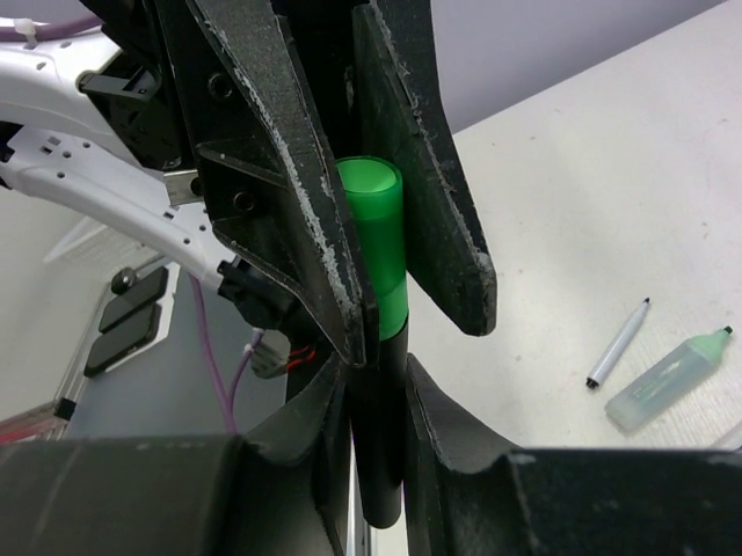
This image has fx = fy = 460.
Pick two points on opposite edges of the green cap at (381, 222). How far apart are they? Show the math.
Physical size ≈ 3.5 cm
Edge pixels: (365, 156), (406, 318)
Size in pixels = √((406 − 365)² + (318 − 156)²) = 167 px
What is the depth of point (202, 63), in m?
0.108
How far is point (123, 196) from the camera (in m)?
0.380
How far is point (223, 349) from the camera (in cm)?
60.6
